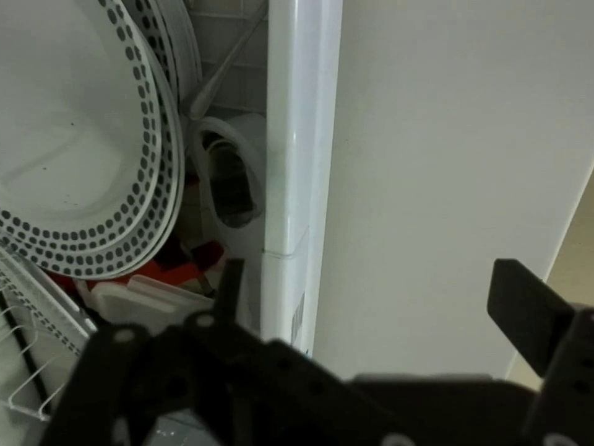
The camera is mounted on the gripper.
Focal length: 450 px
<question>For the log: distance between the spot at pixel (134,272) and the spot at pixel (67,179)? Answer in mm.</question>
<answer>95 millimeters</answer>
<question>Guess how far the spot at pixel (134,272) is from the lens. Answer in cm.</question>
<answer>38.6 centimeters</answer>
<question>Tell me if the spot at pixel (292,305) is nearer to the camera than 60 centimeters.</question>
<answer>yep</answer>
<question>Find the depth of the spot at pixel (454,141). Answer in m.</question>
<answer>0.338 meters</answer>
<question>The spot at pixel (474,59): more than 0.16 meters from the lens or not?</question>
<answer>yep</answer>
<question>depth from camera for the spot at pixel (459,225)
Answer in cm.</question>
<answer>36.7 centimeters</answer>
